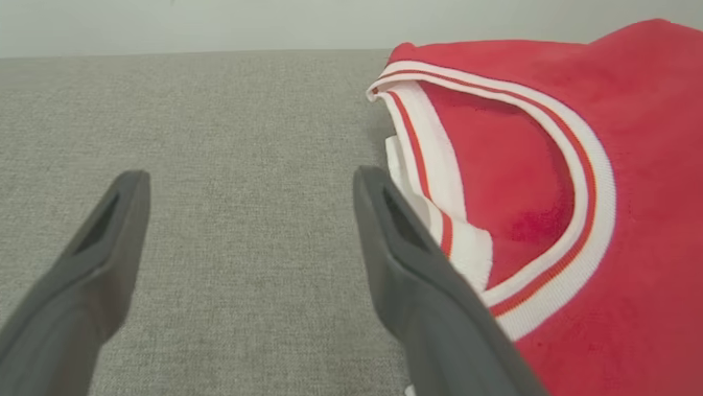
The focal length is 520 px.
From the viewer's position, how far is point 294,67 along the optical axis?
372 millimetres

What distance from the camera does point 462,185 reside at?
210 millimetres

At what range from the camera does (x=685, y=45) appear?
0.692 feet

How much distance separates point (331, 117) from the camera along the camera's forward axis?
32.0 cm

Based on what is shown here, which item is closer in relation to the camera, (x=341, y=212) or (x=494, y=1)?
(x=341, y=212)

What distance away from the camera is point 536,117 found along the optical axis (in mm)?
210

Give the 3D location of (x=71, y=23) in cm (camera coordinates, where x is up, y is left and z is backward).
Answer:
(19.3, 31.1, -51.5)

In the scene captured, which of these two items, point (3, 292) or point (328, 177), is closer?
point (3, 292)

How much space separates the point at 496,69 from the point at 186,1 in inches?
15.53

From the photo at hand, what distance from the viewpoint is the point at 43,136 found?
0.263 meters

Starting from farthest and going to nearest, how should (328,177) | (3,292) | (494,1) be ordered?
(494,1) → (328,177) → (3,292)

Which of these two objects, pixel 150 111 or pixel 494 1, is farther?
pixel 494 1

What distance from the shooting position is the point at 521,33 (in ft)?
1.840

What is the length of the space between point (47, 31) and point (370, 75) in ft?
1.298

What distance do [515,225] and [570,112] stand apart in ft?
0.166

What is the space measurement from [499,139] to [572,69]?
42 millimetres

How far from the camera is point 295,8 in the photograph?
0.530 metres

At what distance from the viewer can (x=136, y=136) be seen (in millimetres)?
276

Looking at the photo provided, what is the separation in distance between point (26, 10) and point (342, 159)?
451 mm

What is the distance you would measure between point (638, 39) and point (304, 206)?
0.156 m

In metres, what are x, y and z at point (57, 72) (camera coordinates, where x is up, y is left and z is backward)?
(0.085, 0.202, -0.321)

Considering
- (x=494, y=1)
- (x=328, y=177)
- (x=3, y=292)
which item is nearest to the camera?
(x=3, y=292)

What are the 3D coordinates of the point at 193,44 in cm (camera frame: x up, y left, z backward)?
(17.3, 17.7, -54.7)
